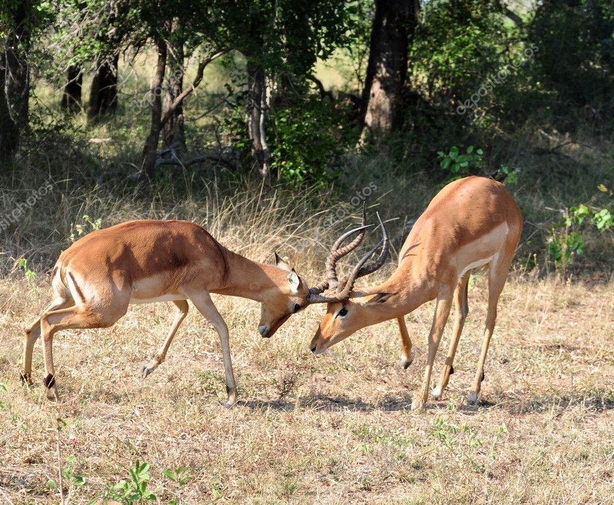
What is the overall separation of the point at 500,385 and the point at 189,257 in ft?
9.41

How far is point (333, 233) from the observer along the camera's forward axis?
18407mm

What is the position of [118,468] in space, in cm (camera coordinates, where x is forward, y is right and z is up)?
(925, -100, -114)

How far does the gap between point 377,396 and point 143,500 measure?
4180 millimetres

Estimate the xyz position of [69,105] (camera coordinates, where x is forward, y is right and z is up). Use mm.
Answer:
(29095, -3945, 2438)

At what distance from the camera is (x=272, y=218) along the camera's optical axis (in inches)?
726

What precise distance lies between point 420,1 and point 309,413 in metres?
15.6

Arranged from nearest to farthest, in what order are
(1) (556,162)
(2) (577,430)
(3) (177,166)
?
(2) (577,430), (3) (177,166), (1) (556,162)

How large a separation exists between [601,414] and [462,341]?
2.94 m

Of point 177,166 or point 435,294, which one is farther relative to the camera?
point 177,166

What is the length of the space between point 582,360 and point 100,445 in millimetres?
5602

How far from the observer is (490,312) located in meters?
12.8

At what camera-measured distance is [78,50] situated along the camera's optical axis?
18.1 metres

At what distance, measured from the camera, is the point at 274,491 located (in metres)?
9.02

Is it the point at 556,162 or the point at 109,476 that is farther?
the point at 556,162

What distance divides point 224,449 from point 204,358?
11.1ft

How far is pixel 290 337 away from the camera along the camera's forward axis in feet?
44.9

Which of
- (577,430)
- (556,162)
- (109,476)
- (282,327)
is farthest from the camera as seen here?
(556,162)

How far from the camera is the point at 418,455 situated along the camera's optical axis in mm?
10026

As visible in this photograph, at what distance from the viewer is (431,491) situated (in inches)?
357

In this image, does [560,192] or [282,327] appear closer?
[282,327]

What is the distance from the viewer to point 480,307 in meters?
16.7

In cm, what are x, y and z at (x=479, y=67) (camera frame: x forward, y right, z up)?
(2510, 247, 265)
